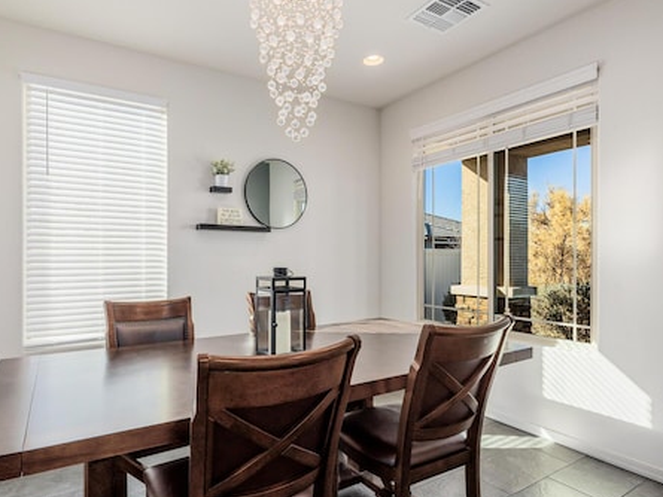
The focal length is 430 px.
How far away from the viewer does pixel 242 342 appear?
2.15 meters

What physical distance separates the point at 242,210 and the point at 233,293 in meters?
0.69

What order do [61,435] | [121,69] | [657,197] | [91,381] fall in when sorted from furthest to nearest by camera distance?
1. [121,69]
2. [657,197]
3. [91,381]
4. [61,435]

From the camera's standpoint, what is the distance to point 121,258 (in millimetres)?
3014

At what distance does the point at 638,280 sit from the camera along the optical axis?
2.58 metres

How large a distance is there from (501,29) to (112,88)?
8.87 feet

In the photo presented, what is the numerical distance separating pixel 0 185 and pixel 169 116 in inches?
47.8

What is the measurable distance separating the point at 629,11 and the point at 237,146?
8.83ft

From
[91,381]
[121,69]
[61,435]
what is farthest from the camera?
[121,69]

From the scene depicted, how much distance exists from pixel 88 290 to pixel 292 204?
1.76 m

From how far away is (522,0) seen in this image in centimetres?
269

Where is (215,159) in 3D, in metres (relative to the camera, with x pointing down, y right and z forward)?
(-0.70, -0.94, 3.39)

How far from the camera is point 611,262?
2702mm

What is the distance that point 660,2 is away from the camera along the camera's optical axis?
2.54 meters

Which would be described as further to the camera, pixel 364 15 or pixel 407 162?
pixel 407 162

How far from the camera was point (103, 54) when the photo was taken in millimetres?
2969

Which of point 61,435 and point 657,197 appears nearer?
point 61,435

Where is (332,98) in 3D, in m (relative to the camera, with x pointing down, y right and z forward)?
(-1.40, 0.00, 4.08)

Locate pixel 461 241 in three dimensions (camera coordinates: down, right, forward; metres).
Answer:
(-0.05, 1.08, 3.69)

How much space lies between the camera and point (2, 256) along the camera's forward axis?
8.51 ft

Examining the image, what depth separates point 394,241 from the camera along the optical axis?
167 inches

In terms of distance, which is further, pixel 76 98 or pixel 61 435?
pixel 76 98

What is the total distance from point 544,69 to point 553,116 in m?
0.33
